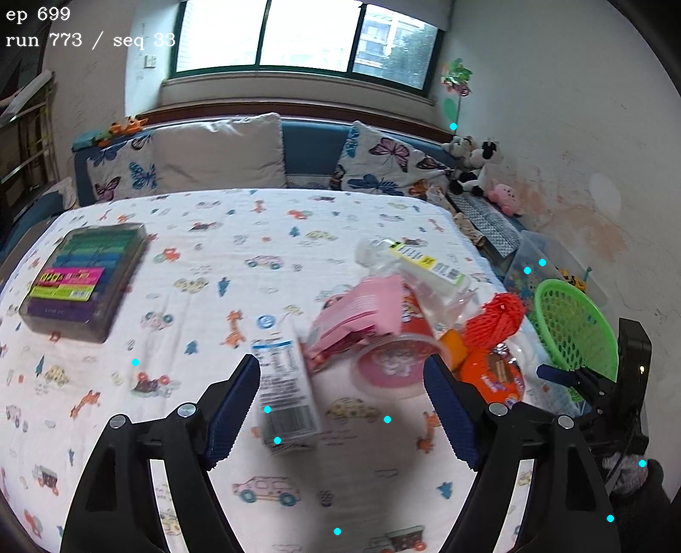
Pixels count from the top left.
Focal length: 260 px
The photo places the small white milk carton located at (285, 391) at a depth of 17.0 centimetres.
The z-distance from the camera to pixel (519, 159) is 101.4 centimetres.
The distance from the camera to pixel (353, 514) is 15.7 centimetres.
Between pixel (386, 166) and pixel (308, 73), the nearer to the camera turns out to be pixel (386, 166).
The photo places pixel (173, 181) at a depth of 88.1 centimetres.
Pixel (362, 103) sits 154.9 centimetres from the camera.
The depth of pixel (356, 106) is 144.3 centimetres.
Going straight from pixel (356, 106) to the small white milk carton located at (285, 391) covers 182.0 centimetres.
